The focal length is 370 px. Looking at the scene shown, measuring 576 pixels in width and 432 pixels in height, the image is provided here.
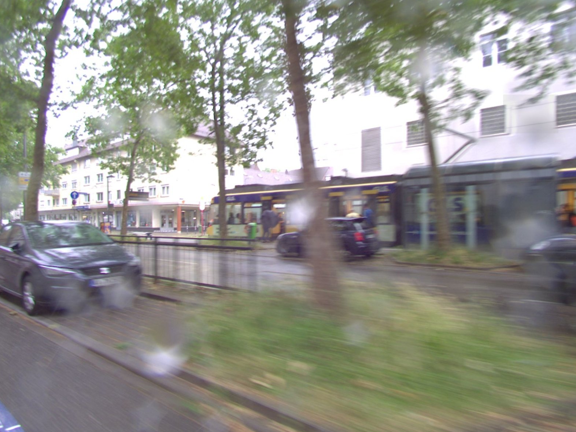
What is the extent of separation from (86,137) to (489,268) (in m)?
21.1

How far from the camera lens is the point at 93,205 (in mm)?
55003

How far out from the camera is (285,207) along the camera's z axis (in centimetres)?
1836

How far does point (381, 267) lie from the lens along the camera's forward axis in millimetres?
10804

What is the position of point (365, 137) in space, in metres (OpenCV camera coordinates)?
(5.14, -5.02, 24.39)

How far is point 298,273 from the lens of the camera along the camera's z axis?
10.1 metres

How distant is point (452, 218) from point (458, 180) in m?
1.45

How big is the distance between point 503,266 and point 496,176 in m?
2.75

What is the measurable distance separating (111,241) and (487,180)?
10.3 m

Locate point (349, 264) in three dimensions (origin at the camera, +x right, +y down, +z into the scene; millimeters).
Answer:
(1944, 1484, 11672)

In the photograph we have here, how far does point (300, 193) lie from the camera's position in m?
18.0

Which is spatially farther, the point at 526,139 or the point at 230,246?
the point at 526,139

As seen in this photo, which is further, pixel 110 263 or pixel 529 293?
pixel 529 293

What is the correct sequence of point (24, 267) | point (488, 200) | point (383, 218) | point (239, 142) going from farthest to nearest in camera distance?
point (239, 142)
point (383, 218)
point (488, 200)
point (24, 267)

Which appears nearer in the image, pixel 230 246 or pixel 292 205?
pixel 230 246

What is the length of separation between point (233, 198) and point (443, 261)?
13086mm

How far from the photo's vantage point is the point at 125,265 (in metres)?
5.96

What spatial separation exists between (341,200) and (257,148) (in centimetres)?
489

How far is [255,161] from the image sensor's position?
755 inches

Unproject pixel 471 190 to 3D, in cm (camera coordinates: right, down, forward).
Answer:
(652, -90, 1331)

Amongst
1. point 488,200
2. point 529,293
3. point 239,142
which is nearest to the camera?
point 529,293

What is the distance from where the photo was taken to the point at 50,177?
4333 cm

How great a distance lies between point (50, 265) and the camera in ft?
17.3
